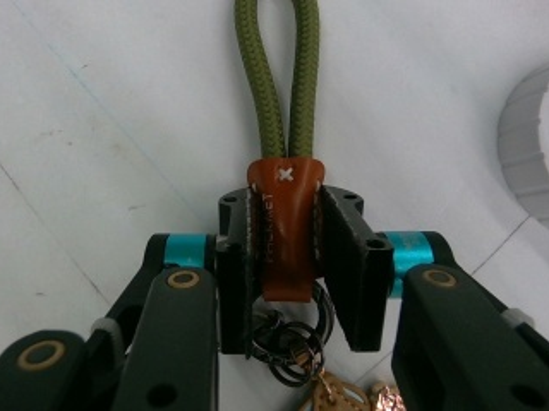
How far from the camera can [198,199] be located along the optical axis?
11.1 centimetres

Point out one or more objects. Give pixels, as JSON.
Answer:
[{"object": "green cord keychain", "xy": [304, 79]}]

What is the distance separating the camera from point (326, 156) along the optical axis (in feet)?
0.38

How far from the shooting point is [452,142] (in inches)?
4.78

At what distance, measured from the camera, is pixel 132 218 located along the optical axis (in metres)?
0.11

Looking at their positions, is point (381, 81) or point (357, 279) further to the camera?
point (381, 81)

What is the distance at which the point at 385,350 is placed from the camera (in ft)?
0.37

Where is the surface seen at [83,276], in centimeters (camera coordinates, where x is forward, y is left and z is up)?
(10.6, 5.7, -2.1)

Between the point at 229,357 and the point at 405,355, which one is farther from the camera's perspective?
the point at 229,357

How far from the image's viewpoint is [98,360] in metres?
0.06

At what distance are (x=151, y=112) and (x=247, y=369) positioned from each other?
3.25 inches

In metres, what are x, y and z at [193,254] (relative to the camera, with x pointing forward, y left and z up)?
(0.077, 0.017, -0.010)

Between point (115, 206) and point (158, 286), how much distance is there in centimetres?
5.5

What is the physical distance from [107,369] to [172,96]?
3.21 inches

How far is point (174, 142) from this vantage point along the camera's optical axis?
112mm

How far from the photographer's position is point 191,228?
0.362 feet

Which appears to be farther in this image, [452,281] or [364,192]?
[364,192]

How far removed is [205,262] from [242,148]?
0.160ft
